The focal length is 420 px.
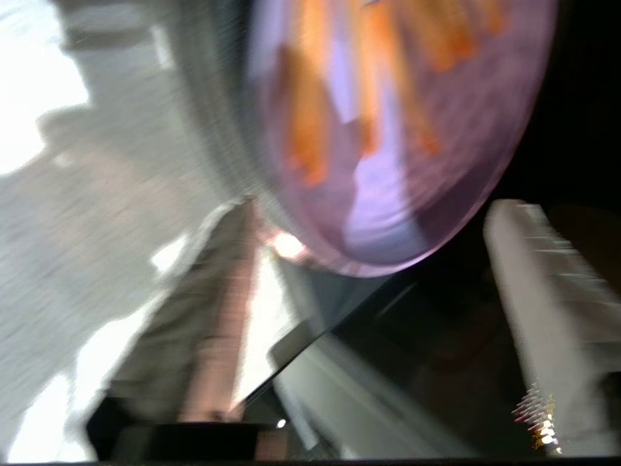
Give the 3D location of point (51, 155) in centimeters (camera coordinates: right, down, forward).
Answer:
(-11.2, -3.4, 19.1)

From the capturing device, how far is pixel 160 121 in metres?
0.214

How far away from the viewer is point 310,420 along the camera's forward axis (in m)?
0.325

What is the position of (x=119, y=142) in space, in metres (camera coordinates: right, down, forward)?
(-0.089, -0.043, 0.206)

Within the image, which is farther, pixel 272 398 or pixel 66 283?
pixel 272 398

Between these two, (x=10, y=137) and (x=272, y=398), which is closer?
(x=10, y=137)

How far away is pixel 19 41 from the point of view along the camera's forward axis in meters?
0.171

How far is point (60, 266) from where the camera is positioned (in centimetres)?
21.2

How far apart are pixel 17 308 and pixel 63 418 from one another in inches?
3.06

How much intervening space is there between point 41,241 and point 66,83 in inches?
2.81

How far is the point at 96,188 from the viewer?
20.8 centimetres

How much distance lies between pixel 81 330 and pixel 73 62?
0.434 ft

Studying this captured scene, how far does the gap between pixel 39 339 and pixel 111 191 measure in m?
0.083

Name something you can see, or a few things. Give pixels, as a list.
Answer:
- plate (389, 130)

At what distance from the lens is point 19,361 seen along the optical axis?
0.217 metres

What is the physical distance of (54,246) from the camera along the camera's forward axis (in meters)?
0.206

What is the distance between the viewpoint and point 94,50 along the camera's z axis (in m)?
0.186

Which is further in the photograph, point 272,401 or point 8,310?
point 272,401
